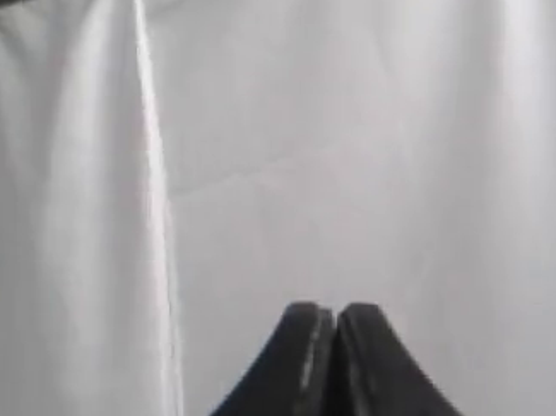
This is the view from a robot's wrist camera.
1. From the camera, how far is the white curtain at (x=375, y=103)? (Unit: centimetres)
Approx. 86.4 centimetres
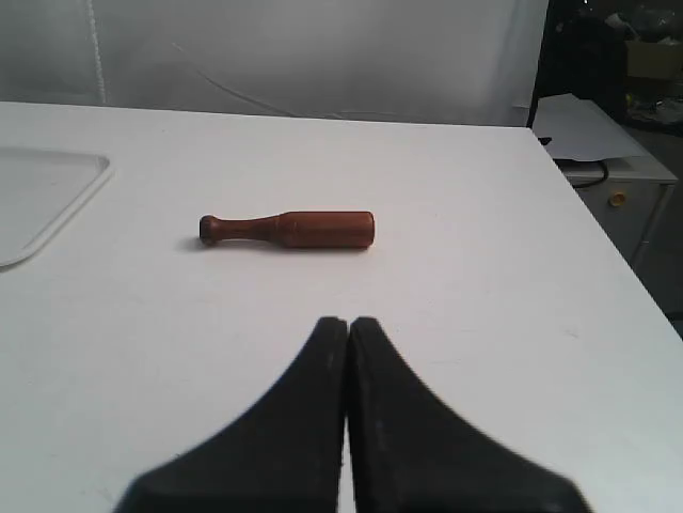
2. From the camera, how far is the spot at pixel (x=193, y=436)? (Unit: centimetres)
Approx. 30.1 centimetres
